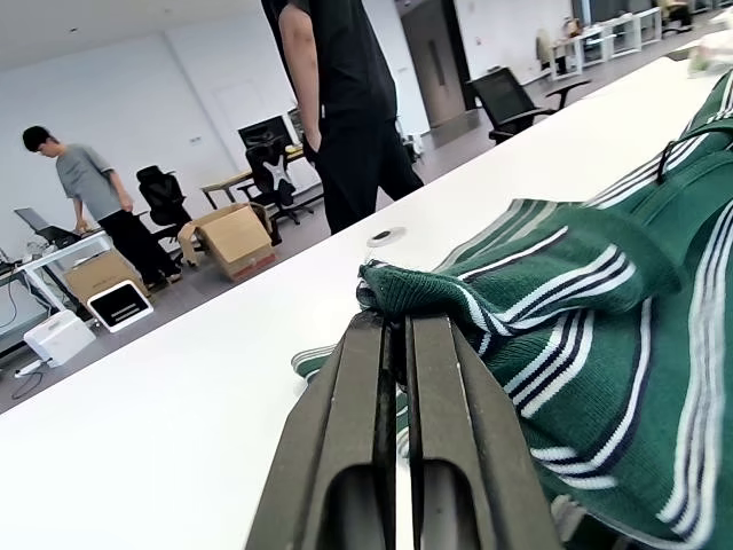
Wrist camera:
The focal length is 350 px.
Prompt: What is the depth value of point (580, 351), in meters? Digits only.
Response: 0.102

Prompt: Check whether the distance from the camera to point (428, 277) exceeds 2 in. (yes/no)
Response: yes

